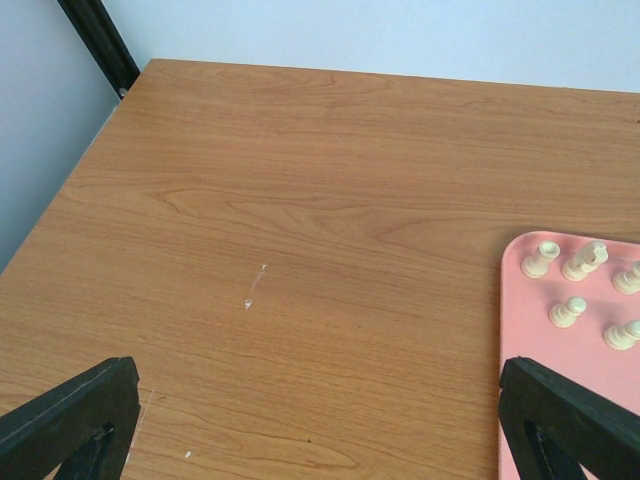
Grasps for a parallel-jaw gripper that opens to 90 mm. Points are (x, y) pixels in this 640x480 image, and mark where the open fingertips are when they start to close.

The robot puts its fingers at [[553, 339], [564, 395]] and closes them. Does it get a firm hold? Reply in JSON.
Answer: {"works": false, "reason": "misses"}

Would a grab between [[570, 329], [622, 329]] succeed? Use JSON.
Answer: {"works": false, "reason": "finger_hits_object"}

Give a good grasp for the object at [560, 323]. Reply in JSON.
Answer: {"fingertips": [[539, 296], [582, 337]]}

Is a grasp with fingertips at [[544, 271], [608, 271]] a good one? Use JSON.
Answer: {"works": true}

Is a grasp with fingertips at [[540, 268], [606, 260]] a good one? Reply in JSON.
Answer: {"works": true}

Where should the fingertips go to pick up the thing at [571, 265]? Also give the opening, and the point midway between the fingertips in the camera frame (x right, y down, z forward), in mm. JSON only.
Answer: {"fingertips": [[571, 249], [585, 290]], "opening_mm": 34, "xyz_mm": [192, 20, 283]}

